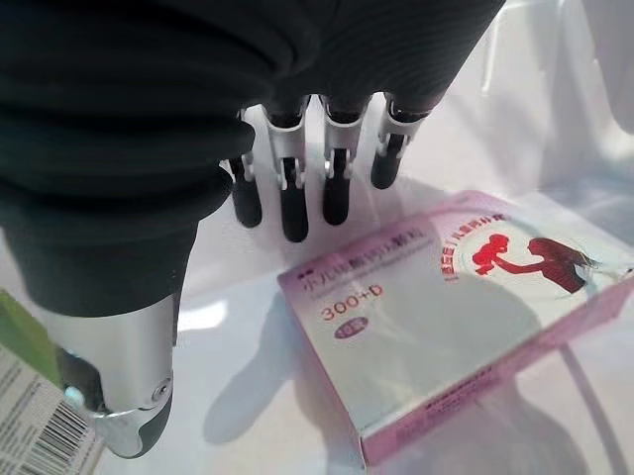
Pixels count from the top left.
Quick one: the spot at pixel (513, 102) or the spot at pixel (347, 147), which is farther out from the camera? The spot at pixel (513, 102).
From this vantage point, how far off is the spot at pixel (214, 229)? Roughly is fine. ~17 cm.
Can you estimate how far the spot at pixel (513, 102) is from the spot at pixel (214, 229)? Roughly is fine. ~18 cm.
